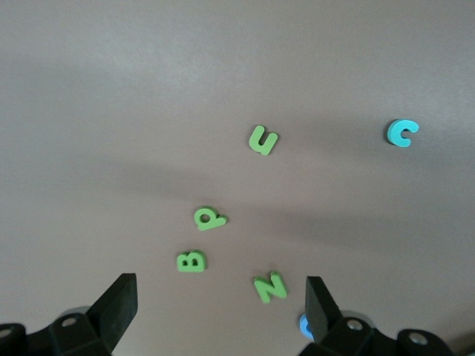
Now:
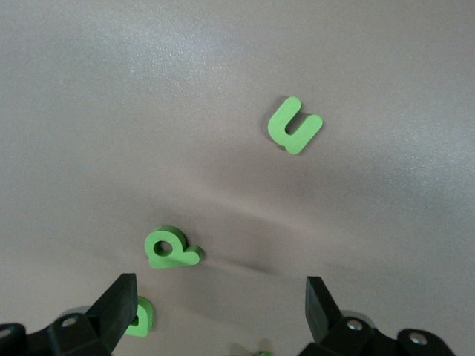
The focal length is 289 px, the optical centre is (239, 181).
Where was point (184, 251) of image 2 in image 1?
[217, 218]
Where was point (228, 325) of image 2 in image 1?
[249, 257]
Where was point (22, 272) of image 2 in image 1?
[128, 246]
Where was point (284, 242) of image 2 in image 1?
[271, 204]
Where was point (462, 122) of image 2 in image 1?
[354, 121]
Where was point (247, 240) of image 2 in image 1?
[250, 206]
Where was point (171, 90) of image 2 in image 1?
[194, 132]
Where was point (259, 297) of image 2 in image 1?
[263, 238]
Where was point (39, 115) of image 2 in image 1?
[126, 157]
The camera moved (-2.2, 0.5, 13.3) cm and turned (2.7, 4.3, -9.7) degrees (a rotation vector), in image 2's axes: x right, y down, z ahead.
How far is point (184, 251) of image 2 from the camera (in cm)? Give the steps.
Same point in image 1: (217, 218)
Lens distortion: small
With the camera's turn undone = (217, 218) rotated by (-2.7, -4.3, 9.7) degrees = (188, 226)
Parallax in y = 226 − 251 = -25 px
Pixels from centre = 226 − 181 = 45 px
Depth = (focal length × move down − pixels from centre × move ahead) / parallax = (289 × 0.5 − 45 × 13.3) / (-25) = (144.5 − 598.5) / (-25) = -454 / (-25) = 18.2 cm
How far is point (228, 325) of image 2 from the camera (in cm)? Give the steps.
Same point in image 1: (249, 257)
Lens distortion: small
With the camera's turn undone = (249, 257) rotated by (-2.7, -4.3, 9.7) degrees = (213, 271)
Parallax in y = 271 − 325 = -54 px
Pixels from centre = 271 − 181 = 90 px
Depth = (focal length × move down − pixels from centre × move ahead) / parallax = (289 × 0.5 − 90 × 13.3) / (-54) = (144.5 − 1197) / (-54) = -1052.5 / (-54) = 19.5 cm
